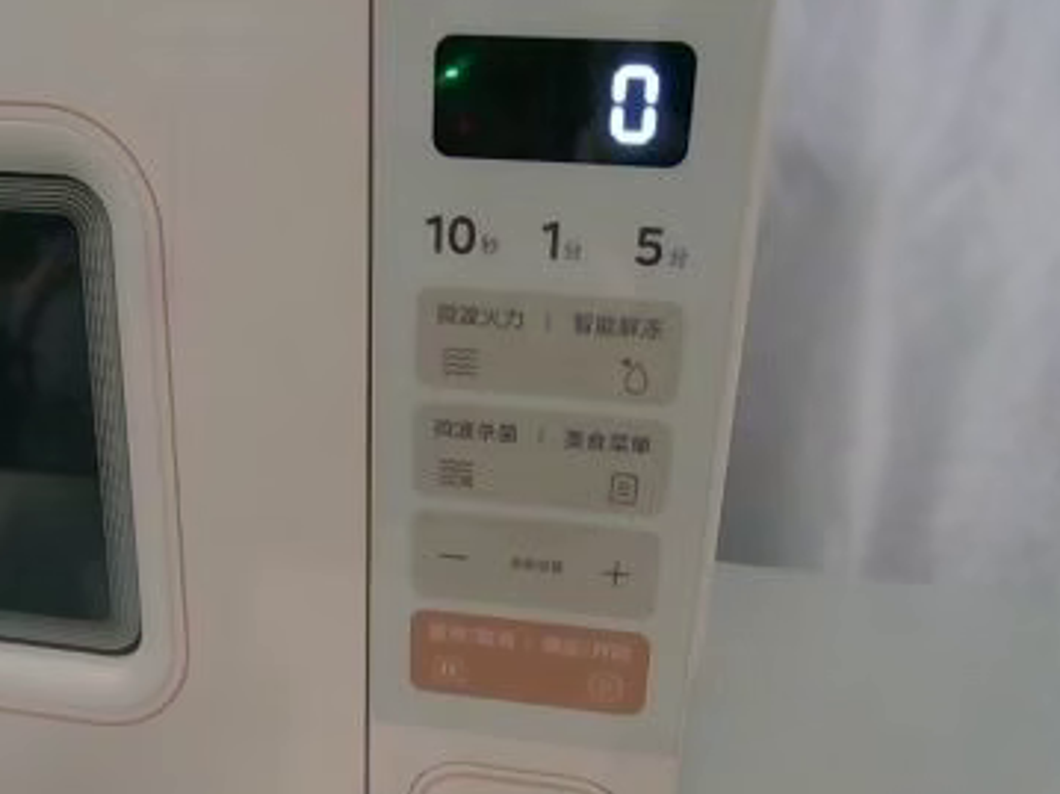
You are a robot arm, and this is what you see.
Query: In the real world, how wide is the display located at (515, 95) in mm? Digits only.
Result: 23
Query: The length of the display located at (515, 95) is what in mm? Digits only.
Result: 53
